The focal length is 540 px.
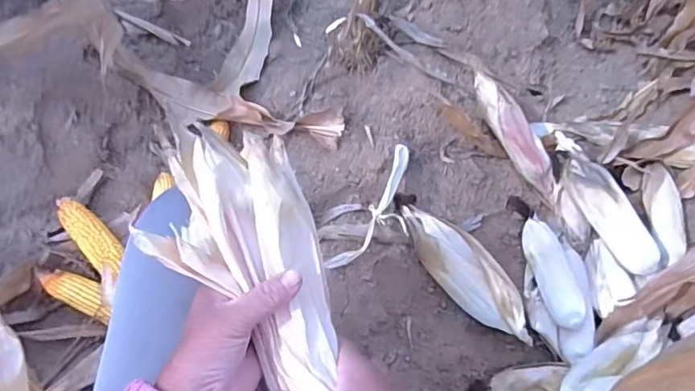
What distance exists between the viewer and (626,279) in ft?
3.208

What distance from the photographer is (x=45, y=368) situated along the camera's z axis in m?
0.901

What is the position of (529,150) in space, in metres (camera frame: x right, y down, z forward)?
(0.368, -0.090, 1.086)

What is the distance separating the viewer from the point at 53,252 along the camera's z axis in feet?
3.191

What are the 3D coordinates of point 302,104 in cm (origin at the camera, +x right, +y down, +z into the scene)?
(-9.9, -19.9, 117.4)

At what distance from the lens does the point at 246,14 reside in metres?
1.338

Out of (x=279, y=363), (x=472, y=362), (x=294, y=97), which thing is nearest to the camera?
(x=279, y=363)

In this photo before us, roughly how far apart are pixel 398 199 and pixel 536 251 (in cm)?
26.7

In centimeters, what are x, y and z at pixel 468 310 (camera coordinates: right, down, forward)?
(20.6, 19.7, 91.7)

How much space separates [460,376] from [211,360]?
23.78 inches

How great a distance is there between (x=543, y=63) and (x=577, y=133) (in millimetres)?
205

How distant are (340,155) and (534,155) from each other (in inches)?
15.43

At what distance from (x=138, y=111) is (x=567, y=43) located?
1056 mm

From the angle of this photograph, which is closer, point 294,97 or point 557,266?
point 557,266

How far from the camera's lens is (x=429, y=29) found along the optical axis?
124.3 cm

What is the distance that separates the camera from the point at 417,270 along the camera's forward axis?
957mm

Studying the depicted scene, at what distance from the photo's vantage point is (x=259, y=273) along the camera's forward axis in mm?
388

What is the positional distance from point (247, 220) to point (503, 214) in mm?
761

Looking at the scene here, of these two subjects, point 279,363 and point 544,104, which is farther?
point 544,104

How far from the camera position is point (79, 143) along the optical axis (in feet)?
3.494

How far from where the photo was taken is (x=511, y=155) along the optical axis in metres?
1.098

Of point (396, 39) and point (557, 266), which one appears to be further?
point (396, 39)

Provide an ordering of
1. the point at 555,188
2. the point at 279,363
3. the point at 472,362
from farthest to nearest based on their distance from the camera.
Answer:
1. the point at 555,188
2. the point at 472,362
3. the point at 279,363
